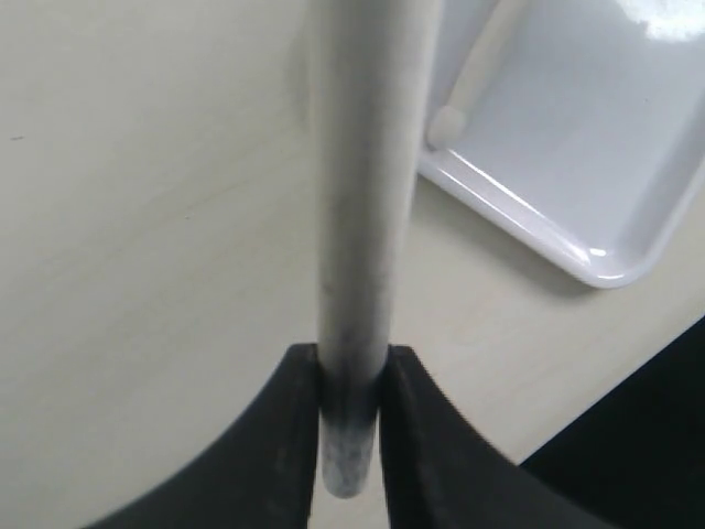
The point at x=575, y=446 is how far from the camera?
27.7 cm

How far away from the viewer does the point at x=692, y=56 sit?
27.2 cm

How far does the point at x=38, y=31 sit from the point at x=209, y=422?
16.8 cm

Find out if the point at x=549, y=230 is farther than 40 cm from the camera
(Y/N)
N

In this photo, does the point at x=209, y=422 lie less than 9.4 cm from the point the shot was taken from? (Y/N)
N

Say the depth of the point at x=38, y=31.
20.3 cm

